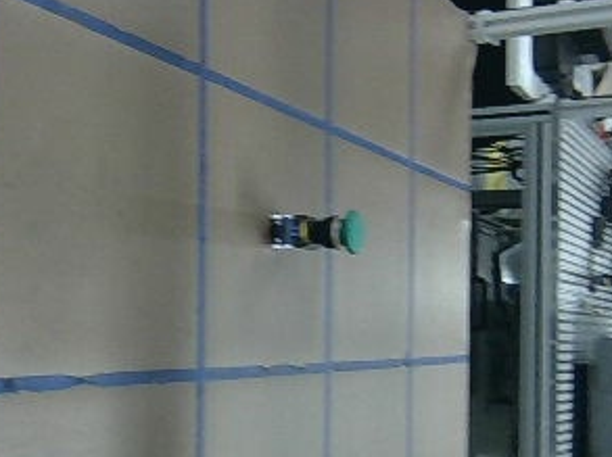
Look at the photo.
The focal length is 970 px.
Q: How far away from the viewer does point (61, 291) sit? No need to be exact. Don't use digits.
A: sixty centimetres
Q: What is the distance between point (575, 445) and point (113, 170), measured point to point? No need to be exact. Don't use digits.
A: one hundred fifty-four centimetres
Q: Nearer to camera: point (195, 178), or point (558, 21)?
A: point (195, 178)
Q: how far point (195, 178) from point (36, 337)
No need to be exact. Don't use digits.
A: twenty-one centimetres
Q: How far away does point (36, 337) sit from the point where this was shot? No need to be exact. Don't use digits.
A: fifty-eight centimetres
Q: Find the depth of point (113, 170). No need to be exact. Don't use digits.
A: sixty-five centimetres
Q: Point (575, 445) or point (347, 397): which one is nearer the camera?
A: point (347, 397)
